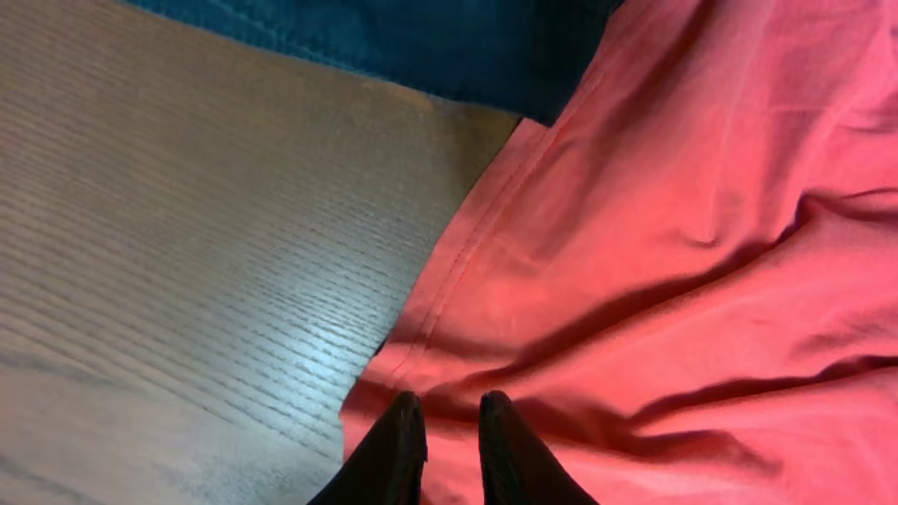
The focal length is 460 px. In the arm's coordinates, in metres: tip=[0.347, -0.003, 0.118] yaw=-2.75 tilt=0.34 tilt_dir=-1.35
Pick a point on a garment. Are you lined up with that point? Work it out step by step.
Garment: at (655, 288)
Spot straight below the gripper: (434, 290)
Gap right in the picture ≈ 0.109 m
Gap up in the picture ≈ 0.003 m
Picture right, in the arm's axes = (cos(yaw), sin(yaw)) = (cos(-2.75), sin(-2.75)) = (-0.924, -0.382)
Picture up, in the arm's axes = (-sin(yaw), cos(yaw)) = (0.382, -0.924)
Move = gap right * picture right + gap up * picture up = 0.109 * (-0.924, -0.382) + 0.003 * (0.382, -0.924) = (-0.100, -0.044) m
Goal = tip + move = (0.347, -0.003) + (-0.100, -0.044) = (0.247, -0.047) m
Length of the move = sqrt((-0.100)^2 + (-0.044)^2) = 0.109 m
Lined up (within 0.02 m)? 0.109 >= 0.02, so no
